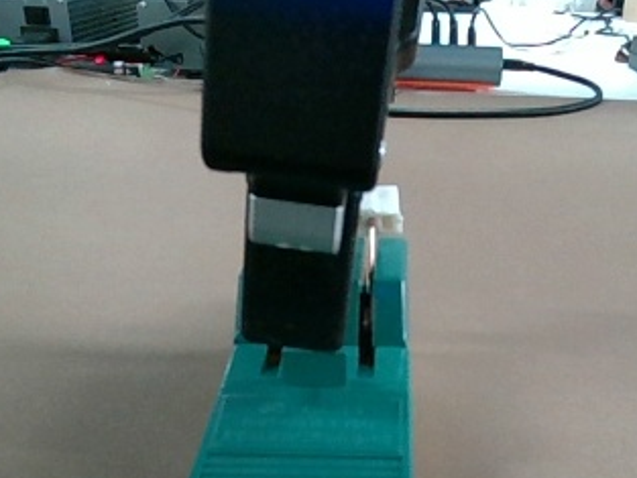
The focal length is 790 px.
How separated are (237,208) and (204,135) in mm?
235

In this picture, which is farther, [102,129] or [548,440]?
[102,129]

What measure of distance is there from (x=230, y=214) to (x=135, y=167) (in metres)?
0.091

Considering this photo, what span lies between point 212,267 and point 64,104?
303 mm

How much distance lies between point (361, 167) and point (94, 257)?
0.209m

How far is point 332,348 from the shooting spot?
168mm

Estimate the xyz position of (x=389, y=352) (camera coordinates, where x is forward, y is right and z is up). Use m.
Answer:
(0.188, 0.017, -0.027)

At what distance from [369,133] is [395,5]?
0.021 m

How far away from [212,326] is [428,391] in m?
0.080

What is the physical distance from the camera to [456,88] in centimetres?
66.0

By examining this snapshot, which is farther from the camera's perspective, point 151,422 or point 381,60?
point 151,422

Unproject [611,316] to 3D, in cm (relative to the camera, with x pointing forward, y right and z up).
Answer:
(27.0, 10.4, -2.7)

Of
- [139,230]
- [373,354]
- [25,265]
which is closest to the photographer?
[373,354]

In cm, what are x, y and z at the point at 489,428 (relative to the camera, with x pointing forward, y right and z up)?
(21.0, 4.7, -5.2)

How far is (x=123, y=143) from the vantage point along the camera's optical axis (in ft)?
1.564

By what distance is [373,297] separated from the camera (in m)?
0.193

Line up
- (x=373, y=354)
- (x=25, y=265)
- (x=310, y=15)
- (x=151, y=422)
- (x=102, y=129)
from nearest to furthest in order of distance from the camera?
1. (x=310, y=15)
2. (x=373, y=354)
3. (x=151, y=422)
4. (x=25, y=265)
5. (x=102, y=129)

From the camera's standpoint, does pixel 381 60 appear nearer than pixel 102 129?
Yes

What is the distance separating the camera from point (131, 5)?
75.8 centimetres

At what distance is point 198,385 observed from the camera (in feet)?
0.770

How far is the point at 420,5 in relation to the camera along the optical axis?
0.174 metres

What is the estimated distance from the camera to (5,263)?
1.051ft

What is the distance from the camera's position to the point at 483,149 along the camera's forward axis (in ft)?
1.552
